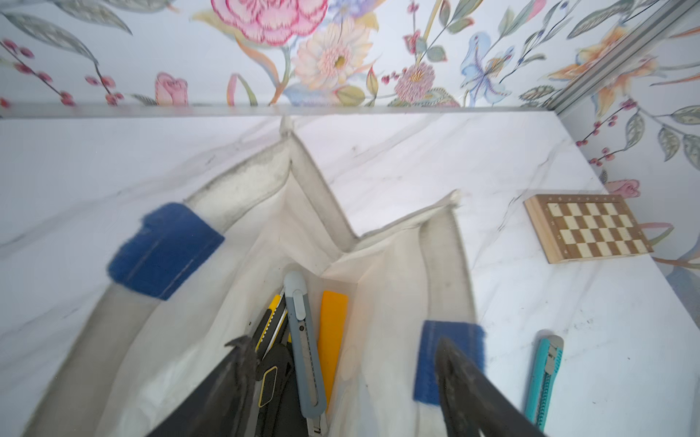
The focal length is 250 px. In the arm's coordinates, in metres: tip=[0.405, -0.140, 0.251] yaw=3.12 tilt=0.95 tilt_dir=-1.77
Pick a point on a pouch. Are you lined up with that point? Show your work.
Pouch: at (447, 246)
Going straight down, the gripper lands at: (302, 345)
Offset right in the image ≈ 0.067 m
Offset up in the image ≈ 0.051 m
Image right, in the arm's axes = (cos(yaw), sin(yaw)) = (cos(3.12), sin(3.12)) = (-1.000, 0.022)
Image up, in the arm's axes = (-sin(yaw), cos(yaw)) = (-0.022, -1.000)
Move = offset right × image right + offset up × image up = 0.067 × (-1.000, 0.022) + 0.051 × (-0.022, -1.000) = (-0.068, -0.050) m
Goal = tip + move = (0.405, -0.140) + (-0.068, -0.050) = (0.337, -0.190) m
Length of the move = √((-0.068)² + (-0.050)²) = 0.084 m
Lined up (within 0.02 m)? 0.084 ≥ 0.02, so no
